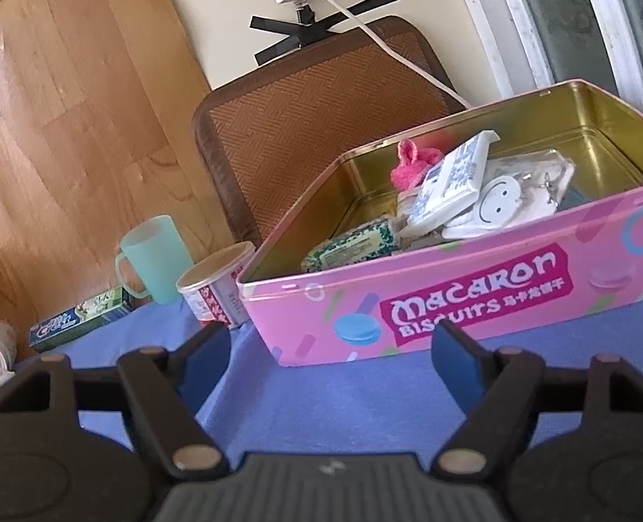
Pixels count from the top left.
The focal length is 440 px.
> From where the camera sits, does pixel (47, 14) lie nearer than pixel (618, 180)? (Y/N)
N.
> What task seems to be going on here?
A gripper seems to be getting ready to pick up or sort items on a cloth-covered table.
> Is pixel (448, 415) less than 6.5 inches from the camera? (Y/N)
N.
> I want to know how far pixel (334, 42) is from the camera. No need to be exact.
22 inches.
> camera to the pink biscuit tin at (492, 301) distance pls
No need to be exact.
9 inches.
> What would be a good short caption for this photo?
Robot gripper facing a cluttered tabletop
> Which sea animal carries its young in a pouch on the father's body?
The male seahorse carries the young in a pouch until they are born.
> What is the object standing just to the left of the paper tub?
A pale turquoise mug
